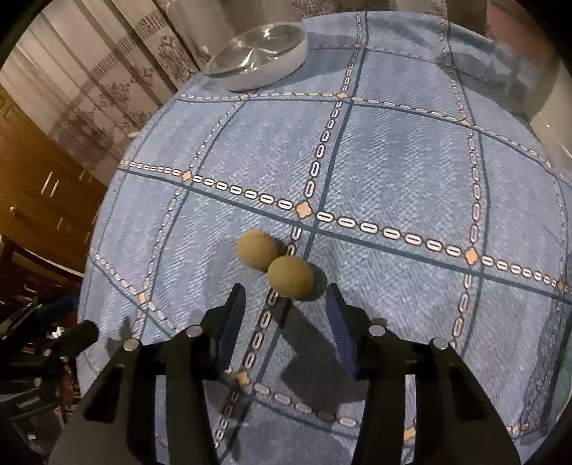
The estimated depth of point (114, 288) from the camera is 188 mm.
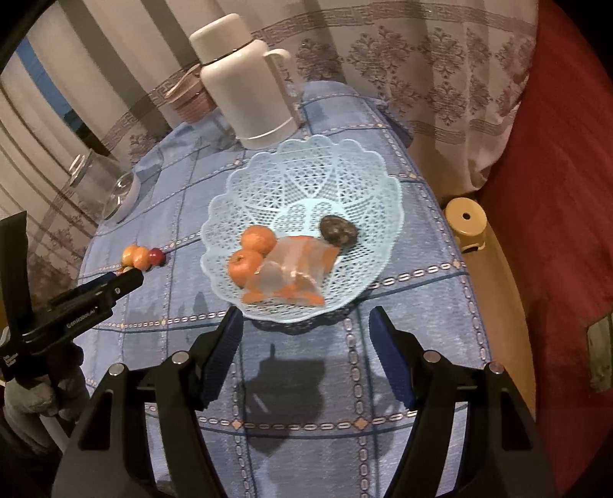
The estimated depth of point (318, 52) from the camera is 423 mm.
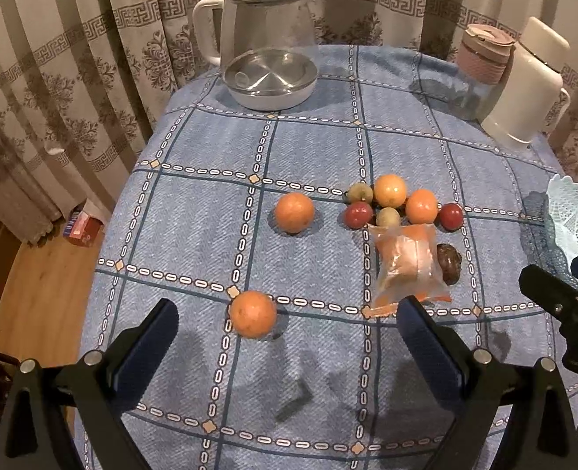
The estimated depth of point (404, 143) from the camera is 334 mm.
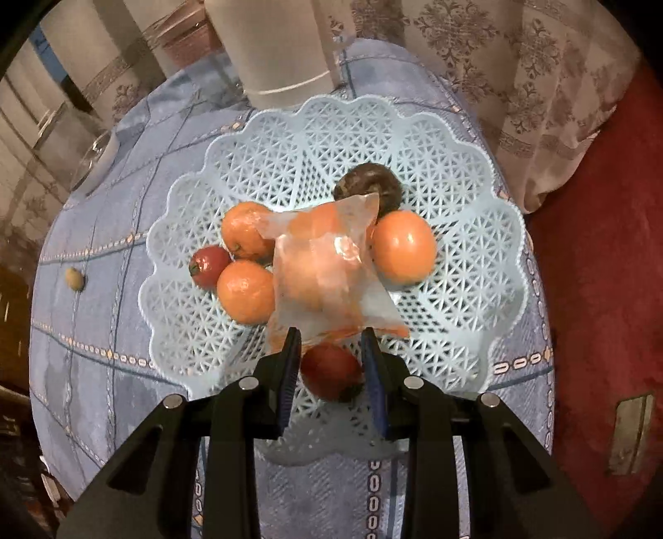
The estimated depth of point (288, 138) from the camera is 171 mm.
